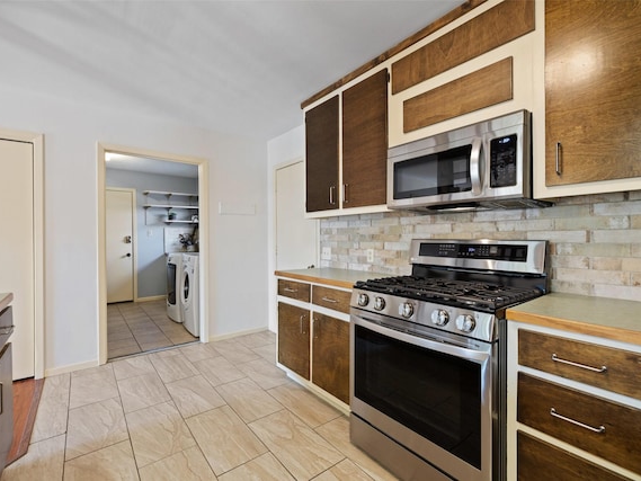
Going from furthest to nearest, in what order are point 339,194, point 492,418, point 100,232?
point 100,232 > point 339,194 > point 492,418

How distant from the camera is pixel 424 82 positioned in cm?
184

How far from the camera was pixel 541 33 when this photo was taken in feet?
4.62

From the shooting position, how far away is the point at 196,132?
137 inches

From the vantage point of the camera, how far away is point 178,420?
2.06 meters

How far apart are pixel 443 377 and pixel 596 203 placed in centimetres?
106

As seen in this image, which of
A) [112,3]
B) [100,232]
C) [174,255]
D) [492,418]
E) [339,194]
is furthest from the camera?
[174,255]

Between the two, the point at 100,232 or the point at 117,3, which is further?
the point at 100,232

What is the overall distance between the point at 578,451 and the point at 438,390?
1.56 ft

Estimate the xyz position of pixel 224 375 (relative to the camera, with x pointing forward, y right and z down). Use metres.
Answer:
(2.73, -0.83, 1.16)

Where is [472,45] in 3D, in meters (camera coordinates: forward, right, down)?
(1.63, 0.76, -0.97)

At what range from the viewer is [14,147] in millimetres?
2524

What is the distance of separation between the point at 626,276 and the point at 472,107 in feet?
3.32

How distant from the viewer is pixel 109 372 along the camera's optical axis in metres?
2.77

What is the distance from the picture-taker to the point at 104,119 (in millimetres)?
2916

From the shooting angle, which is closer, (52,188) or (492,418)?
(492,418)

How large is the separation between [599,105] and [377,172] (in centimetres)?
111

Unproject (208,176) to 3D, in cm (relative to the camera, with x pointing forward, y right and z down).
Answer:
(356, -126, -72)

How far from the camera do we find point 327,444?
185cm

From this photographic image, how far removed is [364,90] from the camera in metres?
2.21

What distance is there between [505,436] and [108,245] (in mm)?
6033

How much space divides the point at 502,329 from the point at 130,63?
9.04ft

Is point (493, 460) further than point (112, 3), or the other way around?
point (112, 3)
